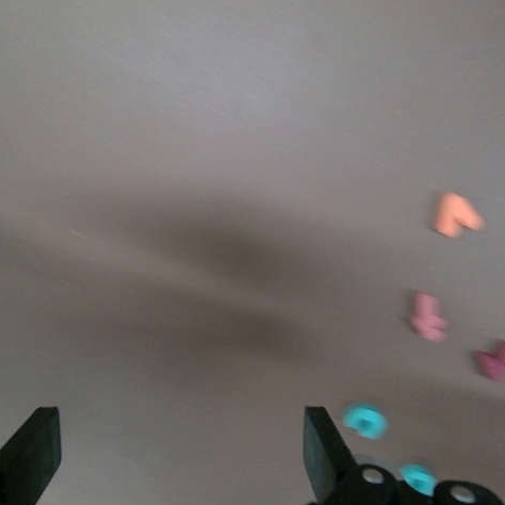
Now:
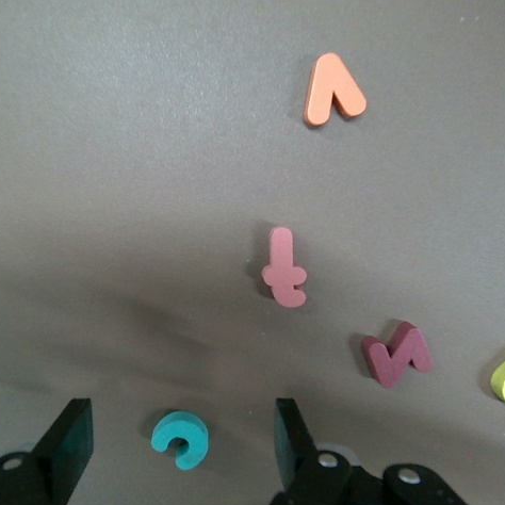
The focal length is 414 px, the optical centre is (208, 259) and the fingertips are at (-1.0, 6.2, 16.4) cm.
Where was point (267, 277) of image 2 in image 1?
[415, 323]
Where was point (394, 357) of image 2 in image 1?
[502, 364]
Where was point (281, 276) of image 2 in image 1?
[425, 322]
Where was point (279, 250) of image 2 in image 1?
[424, 308]
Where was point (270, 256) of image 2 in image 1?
[416, 310]
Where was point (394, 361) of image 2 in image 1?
[502, 367]
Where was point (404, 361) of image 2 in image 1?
out of view
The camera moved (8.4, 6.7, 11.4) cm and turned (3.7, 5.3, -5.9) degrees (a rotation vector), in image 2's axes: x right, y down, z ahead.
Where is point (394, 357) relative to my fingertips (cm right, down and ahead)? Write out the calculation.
Match in image 1: (502, 364)
Lens distortion: small
Corrected for the turn = (502, 364) rotated by (-3.7, -5.3, 5.9) degrees = (440, 413)
Parallax in y = 413 − 357 = 56 px
Pixels from centre = 413 − 259 = 154 px
Depth = (focal length × move down − pixels from centre × move ahead) / parallax = (414 × 6.7 − 154 × 11.4) / 56 = (2773.8 − 1755.6) / 56 = 1018.2 / 56 = 18.2 cm
Right of the camera = (x − centre x) × depth / focal length = (394 − 208) × 18.2 / 414 = 8.2 cm
Down from the camera = (y − centre y) × depth / focal length = (357 − 259) × 18.2 / 414 = 4.3 cm
From the fingertips = (right, down, depth) − fingertips = (8.2, 4.3, 18.2) − (-1.0, 6.2, 16.4) = (9.2, -1.9, 1.8) cm
Would closing now pinch that exact spot? no
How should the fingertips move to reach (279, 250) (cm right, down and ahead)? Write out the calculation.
Match in image 1: (424, 308)
Lens distortion: small
Corrected for the turn = (424, 308) rotated by (-3.7, -5.3, 5.9) degrees = (372, 352)
Parallax in y = 352 − 250 = 102 px
Pixels from centre = 352 − 259 = 93 px
Depth = (focal length × move down − pixels from centre × move ahead) / parallax = (414 × 6.7 − 93 × 11.4) / 102 = (2773.8 − 1060.2) / 102 = 1713.6 / 102 = 16.8 cm
Right of the camera = (x − centre x) × depth / focal length = (279 − 208) × 16.8 / 414 = 2.9 cm
Down from the camera = (y − centre y) × depth / focal length = (250 − 259) × 16.8 / 414 = -0.4 cm
From the fingertips = (right, down, depth) − fingertips = (2.9, -0.4, 16.8) − (-1.0, 6.2, 16.4) = (3.9, -6.6, 0.4) cm
Would closing now pinch that exact spot? no
